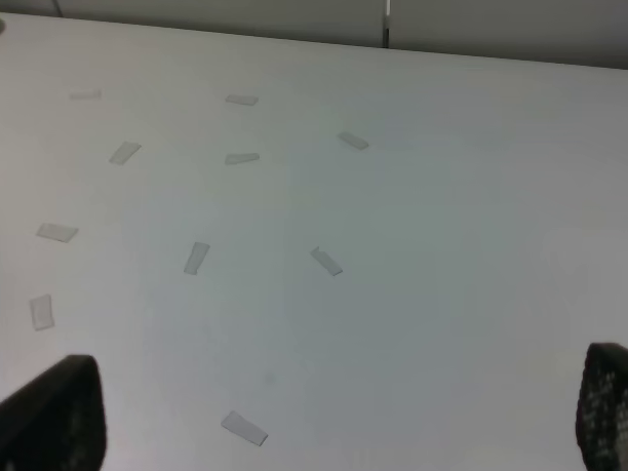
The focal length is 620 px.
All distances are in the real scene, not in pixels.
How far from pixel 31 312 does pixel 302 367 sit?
210mm

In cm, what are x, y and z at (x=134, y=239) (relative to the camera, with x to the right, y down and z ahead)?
(-14.7, 0.3, 51.9)

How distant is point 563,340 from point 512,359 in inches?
1.62

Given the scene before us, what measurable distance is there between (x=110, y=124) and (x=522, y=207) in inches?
15.68

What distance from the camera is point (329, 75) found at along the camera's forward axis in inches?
26.26

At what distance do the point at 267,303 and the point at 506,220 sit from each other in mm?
209

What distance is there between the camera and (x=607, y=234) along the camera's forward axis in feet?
1.643

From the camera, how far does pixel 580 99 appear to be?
0.620 metres

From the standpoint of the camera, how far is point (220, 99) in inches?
25.48

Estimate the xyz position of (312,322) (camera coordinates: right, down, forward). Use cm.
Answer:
(-0.1, 6.4, 45.7)

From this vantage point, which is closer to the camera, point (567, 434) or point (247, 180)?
point (567, 434)

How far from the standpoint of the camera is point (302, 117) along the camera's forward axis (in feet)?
2.036

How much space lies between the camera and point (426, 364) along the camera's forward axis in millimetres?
430

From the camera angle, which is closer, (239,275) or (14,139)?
(239,275)

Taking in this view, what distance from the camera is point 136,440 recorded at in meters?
0.404

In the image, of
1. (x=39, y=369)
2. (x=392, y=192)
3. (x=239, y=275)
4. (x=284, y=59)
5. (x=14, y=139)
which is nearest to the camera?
(x=39, y=369)

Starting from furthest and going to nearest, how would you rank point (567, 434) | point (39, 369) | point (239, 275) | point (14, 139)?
point (14, 139), point (239, 275), point (39, 369), point (567, 434)

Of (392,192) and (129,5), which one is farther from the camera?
(129,5)

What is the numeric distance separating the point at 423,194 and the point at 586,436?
0.430m

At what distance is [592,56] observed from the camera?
2.167 ft

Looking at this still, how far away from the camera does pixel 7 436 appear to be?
3.67 inches

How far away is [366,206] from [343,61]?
0.733 feet

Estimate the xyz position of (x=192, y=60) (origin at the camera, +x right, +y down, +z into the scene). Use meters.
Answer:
(-0.134, -0.194, 0.696)
